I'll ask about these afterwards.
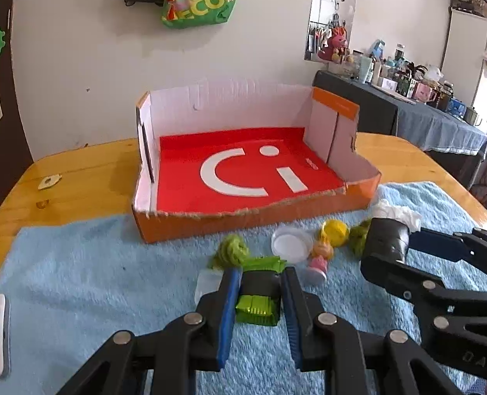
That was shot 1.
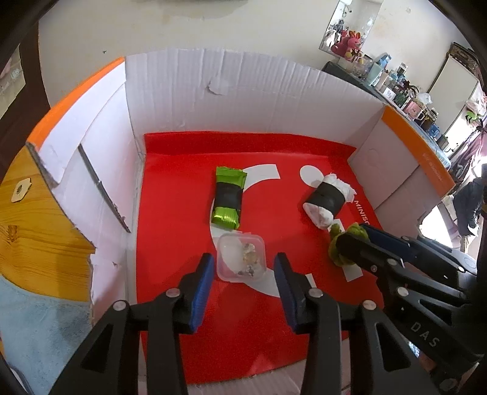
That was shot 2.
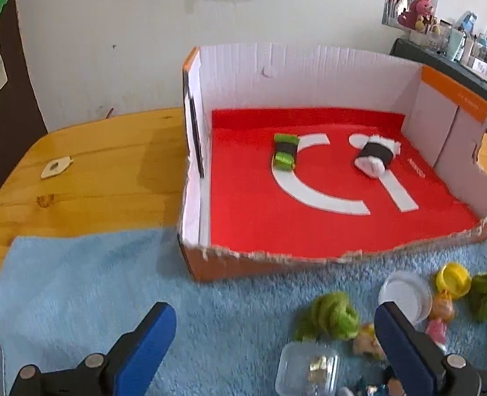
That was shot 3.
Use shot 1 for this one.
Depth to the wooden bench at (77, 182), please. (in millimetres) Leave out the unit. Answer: 329
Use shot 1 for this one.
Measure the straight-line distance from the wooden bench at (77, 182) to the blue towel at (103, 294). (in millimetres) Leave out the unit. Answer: 243
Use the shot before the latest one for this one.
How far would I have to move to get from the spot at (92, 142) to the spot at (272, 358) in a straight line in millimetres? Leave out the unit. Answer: 172
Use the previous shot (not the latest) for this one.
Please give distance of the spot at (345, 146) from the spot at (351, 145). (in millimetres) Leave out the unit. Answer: 12
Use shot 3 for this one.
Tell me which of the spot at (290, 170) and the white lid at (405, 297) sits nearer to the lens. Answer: white lid at (405, 297)
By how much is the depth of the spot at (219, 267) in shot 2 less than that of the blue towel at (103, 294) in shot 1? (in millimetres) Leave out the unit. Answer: 51
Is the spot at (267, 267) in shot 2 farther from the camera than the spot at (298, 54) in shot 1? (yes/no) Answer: No
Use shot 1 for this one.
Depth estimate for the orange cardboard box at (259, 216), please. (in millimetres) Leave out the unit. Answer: 234
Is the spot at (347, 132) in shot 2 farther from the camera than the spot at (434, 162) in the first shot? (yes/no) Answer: No
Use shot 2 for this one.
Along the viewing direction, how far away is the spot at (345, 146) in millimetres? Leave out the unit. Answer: 208
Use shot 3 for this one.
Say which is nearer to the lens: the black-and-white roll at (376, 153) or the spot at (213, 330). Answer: spot at (213, 330)
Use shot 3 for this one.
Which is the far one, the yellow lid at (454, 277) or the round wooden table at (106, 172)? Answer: round wooden table
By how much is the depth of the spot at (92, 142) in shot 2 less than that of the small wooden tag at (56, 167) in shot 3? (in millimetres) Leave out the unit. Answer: 242
